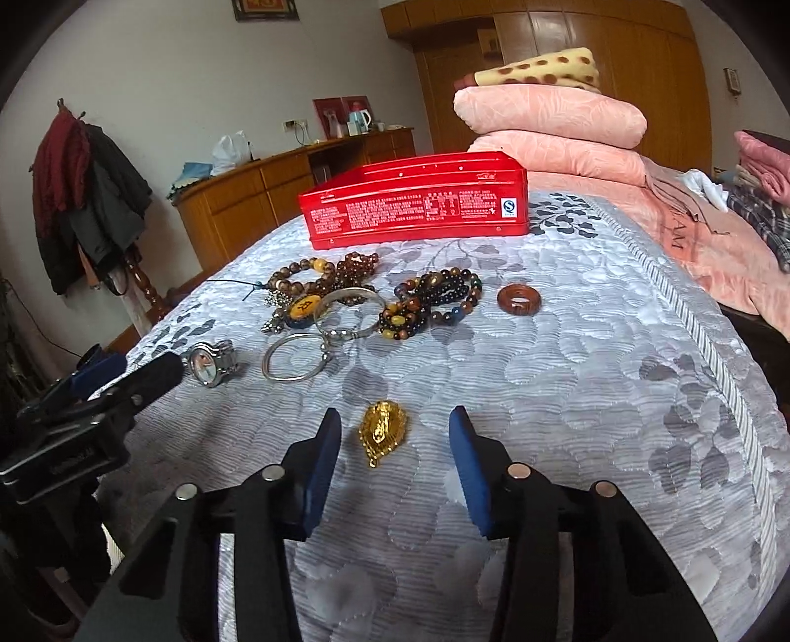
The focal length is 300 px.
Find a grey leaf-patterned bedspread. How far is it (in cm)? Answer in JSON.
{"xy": [629, 382], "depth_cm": 11.7}
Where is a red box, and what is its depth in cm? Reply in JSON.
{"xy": [443, 194], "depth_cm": 26.8}
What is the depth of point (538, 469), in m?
0.099
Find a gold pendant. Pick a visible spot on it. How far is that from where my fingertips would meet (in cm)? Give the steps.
Where the fingertips would meet: at (397, 420), depth ≈ 12.9 cm
Gold pendant: at (382, 428), depth ≈ 12.5 cm
Ahead = object depth - fingertip depth = 12.5 - 12.9 = -0.4 cm
Right of the fingertips ≈ -0.6 cm
Down from the fingertips ≈ 0.3 cm
Straight-line distance = √(ahead² + right² + down²) = √((-0.4)² + (-0.6)² + 0.3²) = 0.8 cm
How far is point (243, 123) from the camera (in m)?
1.588
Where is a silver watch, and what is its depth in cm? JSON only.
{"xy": [210, 362], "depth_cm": 17.1}
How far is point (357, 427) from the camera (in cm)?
13.4
